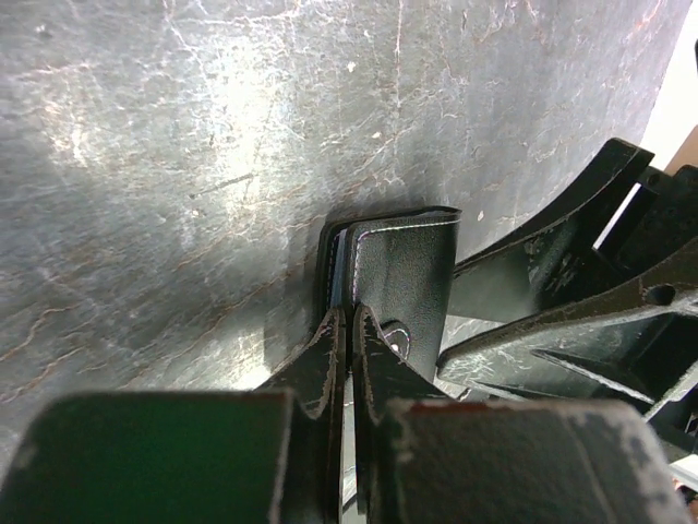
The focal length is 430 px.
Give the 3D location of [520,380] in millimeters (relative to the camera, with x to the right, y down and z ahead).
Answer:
(65, 46, 167)

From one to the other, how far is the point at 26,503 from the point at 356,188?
5.04 inches

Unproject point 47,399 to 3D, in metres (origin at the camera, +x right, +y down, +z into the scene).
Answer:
(-0.067, 0.030, 0.092)

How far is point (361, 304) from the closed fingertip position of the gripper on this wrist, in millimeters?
8

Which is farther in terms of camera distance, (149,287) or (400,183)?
(400,183)

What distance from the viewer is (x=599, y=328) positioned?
0.507ft

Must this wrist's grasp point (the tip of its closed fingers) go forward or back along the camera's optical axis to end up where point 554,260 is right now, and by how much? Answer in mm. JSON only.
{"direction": "forward", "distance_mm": 53}

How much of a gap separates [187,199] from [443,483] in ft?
0.298

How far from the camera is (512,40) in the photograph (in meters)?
0.197

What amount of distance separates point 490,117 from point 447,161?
39 millimetres

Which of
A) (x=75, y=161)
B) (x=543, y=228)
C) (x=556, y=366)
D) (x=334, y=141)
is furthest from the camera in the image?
(x=543, y=228)

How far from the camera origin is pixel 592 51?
28.8 cm

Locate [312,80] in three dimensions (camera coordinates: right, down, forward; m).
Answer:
(-0.012, -0.051, 0.118)

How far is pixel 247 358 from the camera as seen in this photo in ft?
0.446

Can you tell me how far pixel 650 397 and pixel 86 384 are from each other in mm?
184

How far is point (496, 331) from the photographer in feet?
0.530

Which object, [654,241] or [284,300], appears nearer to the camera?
[284,300]

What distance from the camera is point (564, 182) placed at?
0.343m

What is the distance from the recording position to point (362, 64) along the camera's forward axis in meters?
0.130

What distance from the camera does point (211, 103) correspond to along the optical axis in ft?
0.321

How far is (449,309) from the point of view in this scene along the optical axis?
20.9 cm

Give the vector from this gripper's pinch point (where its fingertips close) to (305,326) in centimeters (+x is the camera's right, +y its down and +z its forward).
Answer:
(-1.6, 0.3, 0.4)

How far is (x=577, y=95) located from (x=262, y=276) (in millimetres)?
275

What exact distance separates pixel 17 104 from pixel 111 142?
1.6 centimetres

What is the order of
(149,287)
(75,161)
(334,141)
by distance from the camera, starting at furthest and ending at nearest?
(334,141) > (149,287) > (75,161)

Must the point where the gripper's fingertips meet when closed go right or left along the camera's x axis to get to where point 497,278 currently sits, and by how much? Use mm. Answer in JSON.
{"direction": "right", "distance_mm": 70}
